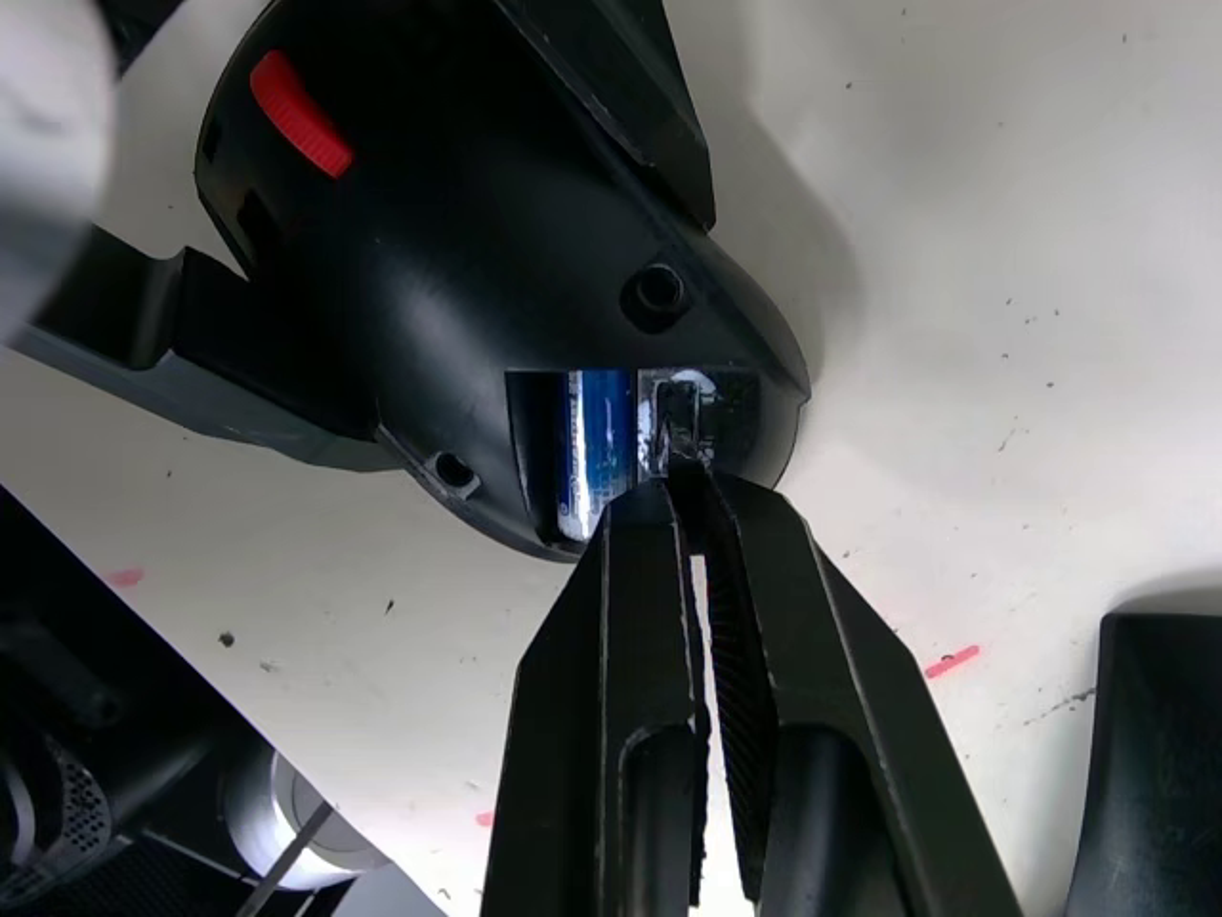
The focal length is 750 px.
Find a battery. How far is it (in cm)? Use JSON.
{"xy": [600, 425], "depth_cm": 12.2}
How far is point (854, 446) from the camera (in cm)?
13.7
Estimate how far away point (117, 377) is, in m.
0.098
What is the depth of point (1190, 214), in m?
0.118
